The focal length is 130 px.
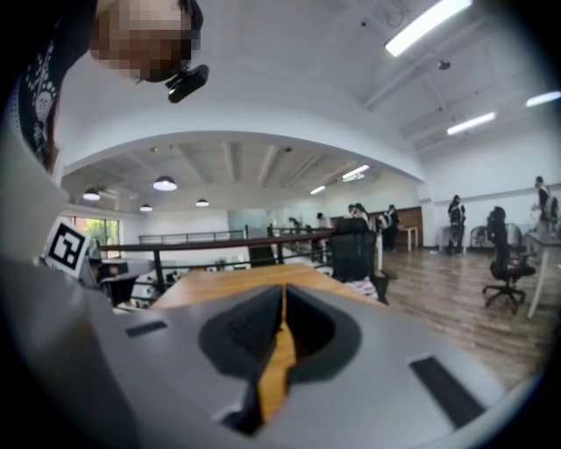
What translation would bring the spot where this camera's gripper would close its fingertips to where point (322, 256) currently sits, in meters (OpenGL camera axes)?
(0.977, -0.852, -3.122)

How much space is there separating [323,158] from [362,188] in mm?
2368

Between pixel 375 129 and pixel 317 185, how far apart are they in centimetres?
380.8

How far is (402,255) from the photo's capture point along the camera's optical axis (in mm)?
3032

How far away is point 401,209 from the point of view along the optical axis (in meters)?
3.860

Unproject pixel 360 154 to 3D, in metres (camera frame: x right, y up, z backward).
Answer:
(1.224, 1.059, -1.808)

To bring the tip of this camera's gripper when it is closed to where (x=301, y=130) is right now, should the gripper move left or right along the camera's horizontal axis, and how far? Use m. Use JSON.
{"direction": "right", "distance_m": 0.225}

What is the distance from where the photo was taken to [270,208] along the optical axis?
6.095m

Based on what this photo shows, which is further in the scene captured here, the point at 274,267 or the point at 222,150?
the point at 222,150

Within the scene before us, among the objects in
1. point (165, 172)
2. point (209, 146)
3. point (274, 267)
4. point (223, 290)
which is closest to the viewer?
point (223, 290)

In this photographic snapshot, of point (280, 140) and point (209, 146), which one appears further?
point (209, 146)

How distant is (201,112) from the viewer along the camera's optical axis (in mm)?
1119

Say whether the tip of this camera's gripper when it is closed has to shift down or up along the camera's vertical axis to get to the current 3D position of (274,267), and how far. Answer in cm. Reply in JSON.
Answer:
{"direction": "down", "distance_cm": 34.0}

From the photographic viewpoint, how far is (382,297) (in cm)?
87.2

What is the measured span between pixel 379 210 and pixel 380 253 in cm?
302.6

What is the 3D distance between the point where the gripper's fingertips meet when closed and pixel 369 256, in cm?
141.3

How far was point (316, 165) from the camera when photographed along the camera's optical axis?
4.936 metres

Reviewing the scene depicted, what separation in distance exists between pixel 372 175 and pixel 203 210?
7.700 metres

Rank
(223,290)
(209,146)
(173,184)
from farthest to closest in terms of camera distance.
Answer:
(209,146)
(173,184)
(223,290)

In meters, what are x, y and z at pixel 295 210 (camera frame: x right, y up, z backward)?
(0.550, 0.473, -6.100)

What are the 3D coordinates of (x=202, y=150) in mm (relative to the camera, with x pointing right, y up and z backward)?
(-2660, 2318, -3629)

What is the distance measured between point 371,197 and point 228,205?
20.884 feet

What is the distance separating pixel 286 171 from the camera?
5.708 m

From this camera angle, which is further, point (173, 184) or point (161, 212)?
point (161, 212)

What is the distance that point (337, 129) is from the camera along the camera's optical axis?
169.5cm

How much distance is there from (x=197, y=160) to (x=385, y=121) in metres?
5.963

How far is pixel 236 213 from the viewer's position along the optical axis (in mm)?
6137
